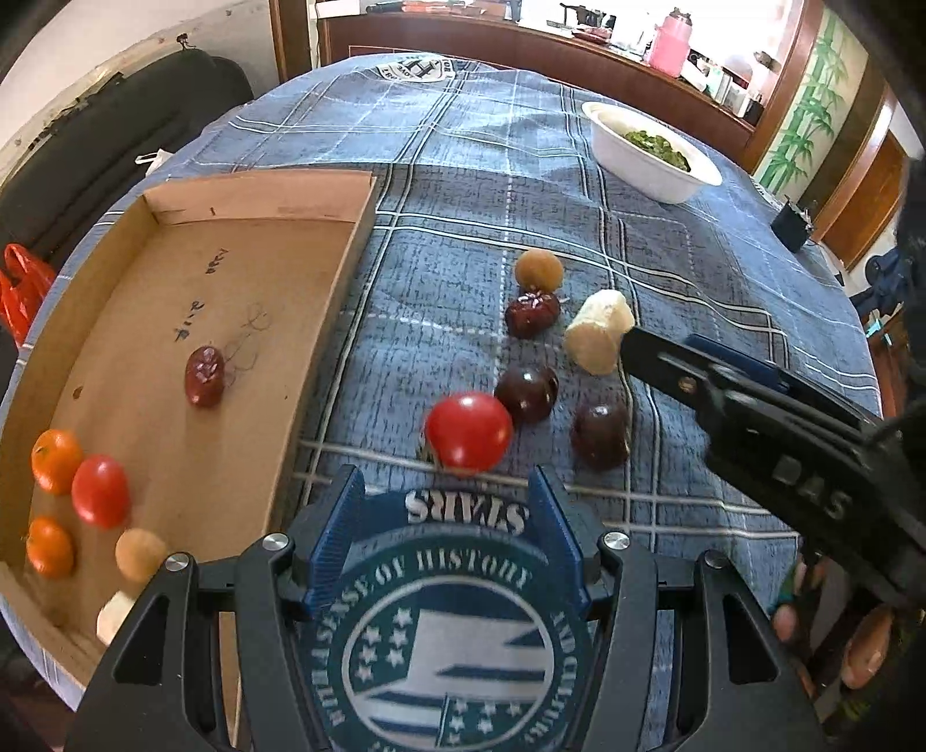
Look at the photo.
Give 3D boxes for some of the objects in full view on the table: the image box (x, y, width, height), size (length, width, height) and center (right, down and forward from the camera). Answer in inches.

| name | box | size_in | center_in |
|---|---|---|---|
| dark purple fruit | [571, 402, 58, 69] | [1.0, 1.0, 0.8] | [2.3, 1.1, 5.8] |

